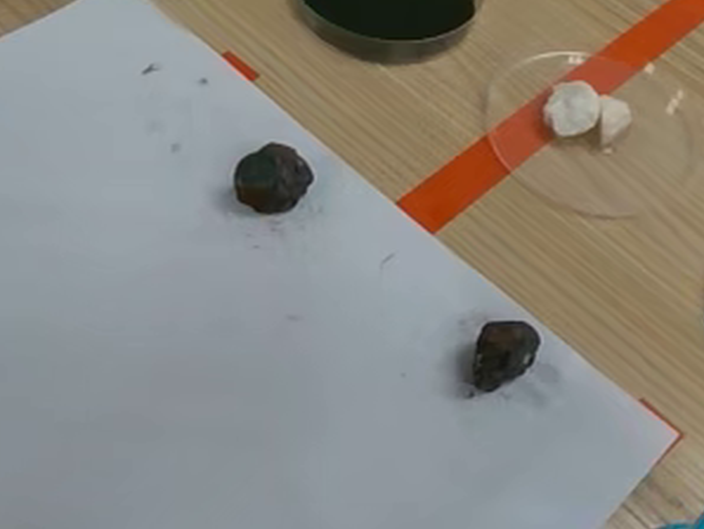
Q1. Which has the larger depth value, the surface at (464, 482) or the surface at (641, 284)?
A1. The surface at (641, 284).

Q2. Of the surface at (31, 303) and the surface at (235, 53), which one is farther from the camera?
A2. The surface at (235, 53).

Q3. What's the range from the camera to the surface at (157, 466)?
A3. 29.4 cm.

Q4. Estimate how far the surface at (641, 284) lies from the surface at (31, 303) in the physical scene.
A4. 22.0 cm.

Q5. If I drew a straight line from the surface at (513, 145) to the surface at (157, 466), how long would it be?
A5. 18.9 cm.

